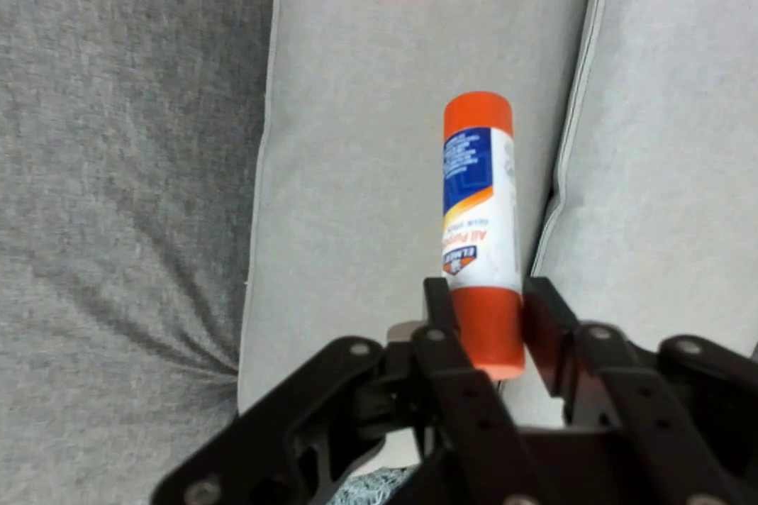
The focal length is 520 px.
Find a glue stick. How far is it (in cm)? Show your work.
Location: (483, 272)
Edges: (442, 238), (515, 233)
Apparent size = √((515 - 442)² + (238 - 233)²) = 73 px
Actual size ≈ 2.4 cm
Depth = focal length · actual size / apparent size = 520 · 2.4 / 73 = 17.1 cm
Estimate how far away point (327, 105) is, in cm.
43.2
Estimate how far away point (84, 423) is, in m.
0.68
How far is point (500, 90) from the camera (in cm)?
45.3
